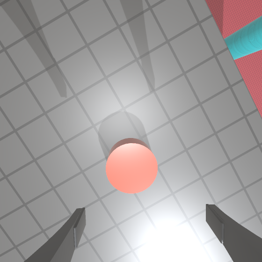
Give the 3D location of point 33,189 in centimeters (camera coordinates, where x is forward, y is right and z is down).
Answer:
(25.9, -11.6, 6.9)

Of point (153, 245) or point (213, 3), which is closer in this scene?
point (153, 245)

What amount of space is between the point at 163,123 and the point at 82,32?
13.6cm

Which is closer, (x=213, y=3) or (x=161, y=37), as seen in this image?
(x=161, y=37)

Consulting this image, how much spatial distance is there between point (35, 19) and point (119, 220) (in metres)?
0.250

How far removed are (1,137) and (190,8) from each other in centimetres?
25.7

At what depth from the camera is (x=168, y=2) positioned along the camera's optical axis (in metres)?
0.237

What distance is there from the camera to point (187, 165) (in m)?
0.263

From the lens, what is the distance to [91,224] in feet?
0.878

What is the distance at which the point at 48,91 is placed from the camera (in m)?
0.244

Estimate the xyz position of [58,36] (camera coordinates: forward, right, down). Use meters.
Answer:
(0.237, -0.079, -0.104)

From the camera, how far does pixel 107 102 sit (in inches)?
9.79

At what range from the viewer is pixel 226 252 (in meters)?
0.281

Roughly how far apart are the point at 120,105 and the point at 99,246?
17.9 centimetres

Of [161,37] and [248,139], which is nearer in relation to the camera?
[161,37]

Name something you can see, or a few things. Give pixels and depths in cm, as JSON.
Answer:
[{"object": "cylinder", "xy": [131, 166], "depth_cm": 22.6}]

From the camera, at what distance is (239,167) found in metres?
0.266

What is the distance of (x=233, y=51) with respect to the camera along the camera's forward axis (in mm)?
750
